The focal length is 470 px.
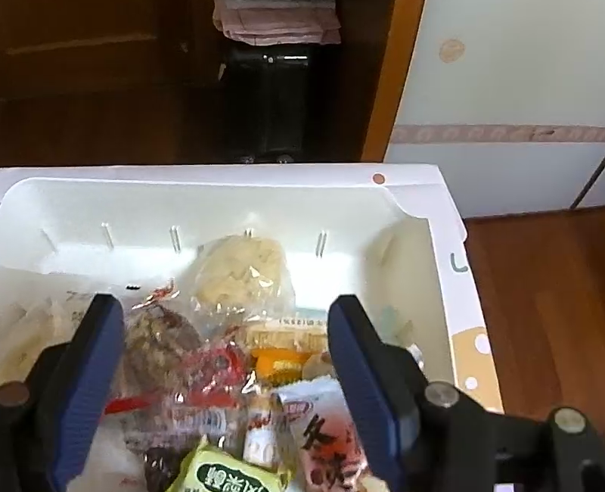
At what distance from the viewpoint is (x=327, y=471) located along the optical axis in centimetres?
22.5

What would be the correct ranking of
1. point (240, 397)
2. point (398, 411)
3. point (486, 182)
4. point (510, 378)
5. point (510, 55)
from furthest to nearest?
point (486, 182), point (510, 378), point (510, 55), point (240, 397), point (398, 411)

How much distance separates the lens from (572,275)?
122.9 cm

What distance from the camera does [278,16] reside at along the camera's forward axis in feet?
3.11

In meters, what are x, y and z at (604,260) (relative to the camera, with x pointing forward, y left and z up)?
(1.269, -0.985, -0.082)

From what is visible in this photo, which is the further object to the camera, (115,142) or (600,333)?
(115,142)

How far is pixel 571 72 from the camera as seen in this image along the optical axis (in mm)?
848

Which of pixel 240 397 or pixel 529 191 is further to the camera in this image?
pixel 529 191

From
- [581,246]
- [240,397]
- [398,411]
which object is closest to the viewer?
[398,411]

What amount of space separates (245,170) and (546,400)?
1.03 m

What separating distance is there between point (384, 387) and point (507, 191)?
1.25 meters

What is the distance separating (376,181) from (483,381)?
21.7 cm

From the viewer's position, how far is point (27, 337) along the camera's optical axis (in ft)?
0.79

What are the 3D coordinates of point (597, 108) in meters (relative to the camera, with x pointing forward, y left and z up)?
(0.957, -0.761, 0.305)

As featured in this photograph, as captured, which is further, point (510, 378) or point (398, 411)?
point (510, 378)

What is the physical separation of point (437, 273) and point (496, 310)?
3.213 ft

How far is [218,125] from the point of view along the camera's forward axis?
1376 mm

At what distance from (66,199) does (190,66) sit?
1253mm

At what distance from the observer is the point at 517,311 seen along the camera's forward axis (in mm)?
1159

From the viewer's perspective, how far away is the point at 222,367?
0.28 meters

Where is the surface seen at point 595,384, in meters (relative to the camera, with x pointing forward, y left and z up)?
(1.056, -0.822, -0.404)

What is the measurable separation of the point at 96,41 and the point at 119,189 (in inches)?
49.67

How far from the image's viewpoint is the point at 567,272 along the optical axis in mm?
1234
